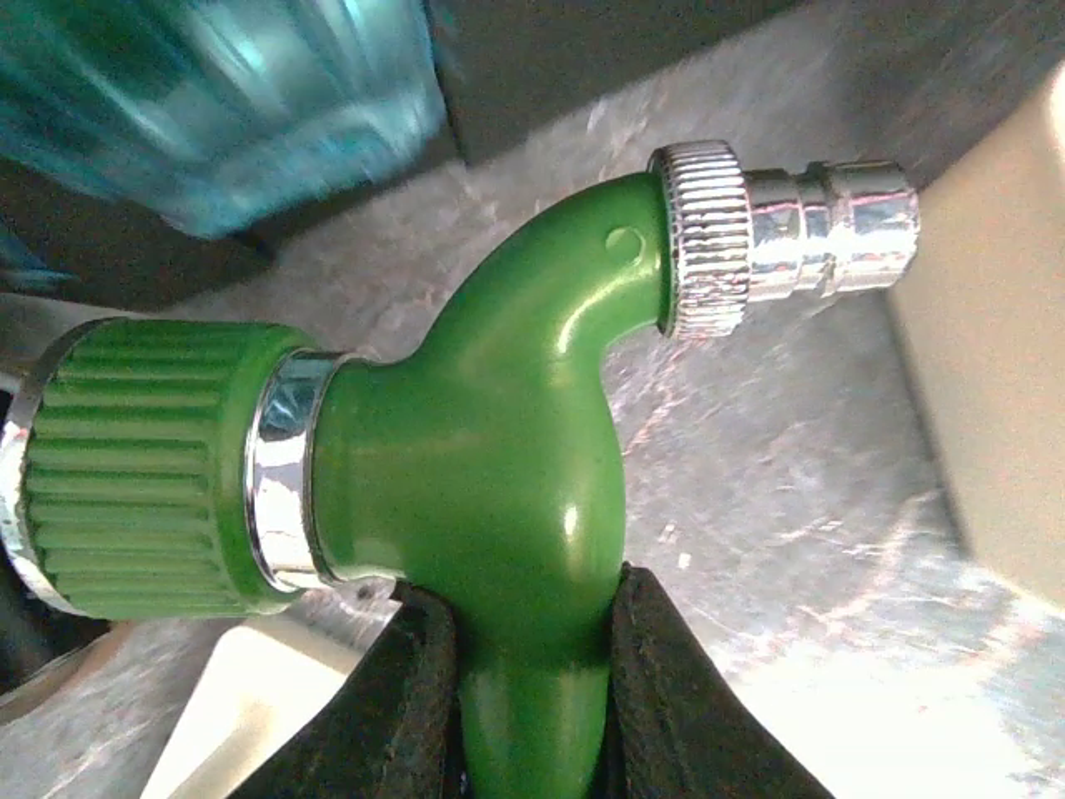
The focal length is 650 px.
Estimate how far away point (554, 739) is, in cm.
7.8
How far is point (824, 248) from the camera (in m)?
0.085
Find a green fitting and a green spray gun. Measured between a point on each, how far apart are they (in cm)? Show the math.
Green fitting: at (135, 453), depth ≈ 7.6 cm
Green spray gun: at (197, 470), depth ≈ 7.6 cm
Offset in the image plane ≈ 0.8 cm
Depth offset = 7.6 - 7.6 = 0.0 cm
Straight-line distance = √(offset in the image plane² + depth offset²) = √(0.8² + 0.0²) = 0.8 cm
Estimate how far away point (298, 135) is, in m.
0.087
